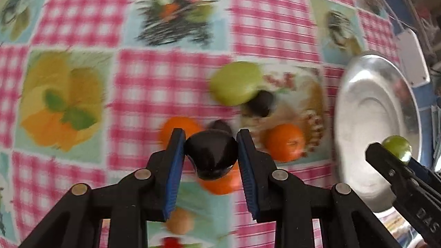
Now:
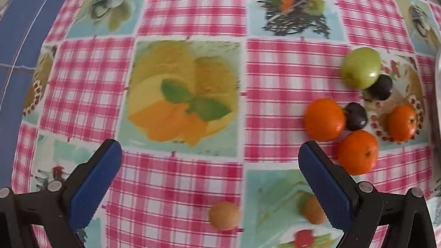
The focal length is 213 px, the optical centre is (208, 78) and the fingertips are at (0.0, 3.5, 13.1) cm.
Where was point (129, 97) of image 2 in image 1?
[21, 105]
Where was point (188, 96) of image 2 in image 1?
[63, 106]
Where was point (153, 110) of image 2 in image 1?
[38, 118]
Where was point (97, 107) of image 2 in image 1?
[0, 113]
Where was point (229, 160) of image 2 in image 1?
[95, 167]
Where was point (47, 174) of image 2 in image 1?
out of view
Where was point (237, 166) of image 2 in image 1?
[101, 172]
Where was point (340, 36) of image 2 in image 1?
[222, 45]
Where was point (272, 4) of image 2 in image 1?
[155, 10]
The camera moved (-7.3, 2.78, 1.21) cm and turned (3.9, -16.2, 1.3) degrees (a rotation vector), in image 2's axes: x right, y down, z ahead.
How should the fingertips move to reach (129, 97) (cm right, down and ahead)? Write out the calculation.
Same point in image 1: (21, 105)
Lens distortion: too large to triangulate
Estimated depth ≈ 20.8 cm
Right of the camera ≈ -8.2 cm
Down from the camera ≈ 2.0 cm
From the fingertips = (right, down, depth) - fingertips = (-8.2, 2.0, 20.8) - (0.0, 3.5, 13.1) = (-8.2, -1.5, 7.7) cm
Would the fingertips close on that exact spot? no
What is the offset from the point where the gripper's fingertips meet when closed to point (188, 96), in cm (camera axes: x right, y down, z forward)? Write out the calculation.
Same point in image 1: (63, 106)
Lens distortion: too large to triangulate
Estimated depth ≈ 20.3 cm
Right of the camera = (x - centre x) * depth / focal length = (188 - 208) * 20.3 / 213 = -1.9 cm
Down from the camera = (y - centre y) * depth / focal length = (96 - 78) * 20.3 / 213 = 1.7 cm
From the fingertips = (right, down, depth) - fingertips = (-1.9, 1.7, 20.3) - (0.0, 3.5, 13.1) = (-1.9, -1.8, 7.2) cm
Would the fingertips close on that exact spot? no
